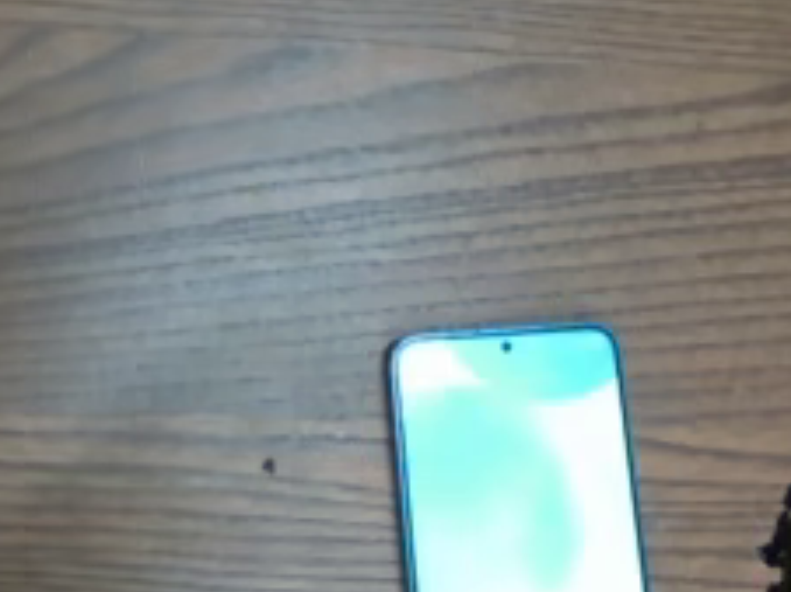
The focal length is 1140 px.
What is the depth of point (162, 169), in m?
0.358
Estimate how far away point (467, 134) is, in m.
0.376
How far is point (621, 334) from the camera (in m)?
0.371
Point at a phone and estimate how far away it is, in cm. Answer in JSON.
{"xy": [516, 474], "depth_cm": 34.9}
